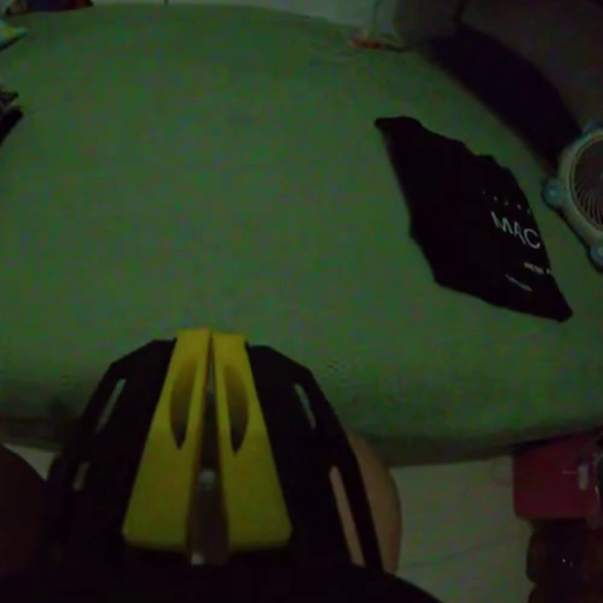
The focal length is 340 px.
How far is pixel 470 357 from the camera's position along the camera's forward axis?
1.985 feet

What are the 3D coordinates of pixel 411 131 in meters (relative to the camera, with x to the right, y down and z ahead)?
(0.316, -0.462, 0.872)

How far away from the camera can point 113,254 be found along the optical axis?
510mm

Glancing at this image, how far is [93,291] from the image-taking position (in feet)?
1.541

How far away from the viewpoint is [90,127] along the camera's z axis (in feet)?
2.183

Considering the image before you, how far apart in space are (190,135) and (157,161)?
121 millimetres

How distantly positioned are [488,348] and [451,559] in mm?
1121

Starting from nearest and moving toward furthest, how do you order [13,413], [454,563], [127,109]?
[13,413] → [127,109] → [454,563]

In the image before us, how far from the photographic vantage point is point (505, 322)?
66.9 centimetres

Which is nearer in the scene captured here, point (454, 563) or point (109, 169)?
point (109, 169)

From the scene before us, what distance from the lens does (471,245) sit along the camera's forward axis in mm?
696

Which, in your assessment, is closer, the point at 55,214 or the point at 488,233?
the point at 55,214

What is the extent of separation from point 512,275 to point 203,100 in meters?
0.864

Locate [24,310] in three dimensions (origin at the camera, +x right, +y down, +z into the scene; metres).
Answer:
(-0.438, 0.001, 0.420)

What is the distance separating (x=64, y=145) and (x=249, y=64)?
0.698 m

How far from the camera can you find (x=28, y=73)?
0.800m

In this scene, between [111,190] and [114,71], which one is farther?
[114,71]

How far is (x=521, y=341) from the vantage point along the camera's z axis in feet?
2.187

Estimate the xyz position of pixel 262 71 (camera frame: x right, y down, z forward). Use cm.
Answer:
(-8.8, -75.8, 98.9)

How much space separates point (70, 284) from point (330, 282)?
0.440 metres

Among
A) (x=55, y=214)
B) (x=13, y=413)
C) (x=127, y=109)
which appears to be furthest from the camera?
(x=127, y=109)

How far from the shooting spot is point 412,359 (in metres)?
0.567

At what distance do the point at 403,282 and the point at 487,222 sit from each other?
1.116ft
